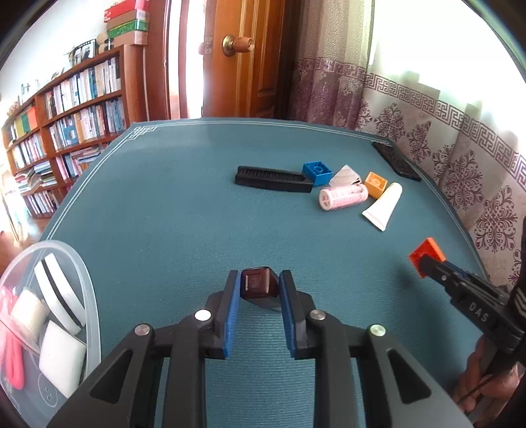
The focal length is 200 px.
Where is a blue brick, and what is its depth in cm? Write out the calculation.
Position in the image: (316, 171)
Endpoints: (307, 162), (328, 183)
Span in pixels = sqrt((328 - 307)^2 + (183 - 162)^2) = 30 px
Physical span ≈ 4.2 cm
Distance from the camera = focal length * physical span / span in pixels = 200 * 4.2 / 30 = 28.0 cm
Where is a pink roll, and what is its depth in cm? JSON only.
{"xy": [347, 195], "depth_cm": 23.6}
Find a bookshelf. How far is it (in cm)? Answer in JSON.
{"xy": [137, 109], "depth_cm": 84.1}
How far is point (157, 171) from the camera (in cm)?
28.1
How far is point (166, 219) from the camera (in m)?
0.21
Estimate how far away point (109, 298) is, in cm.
14.0
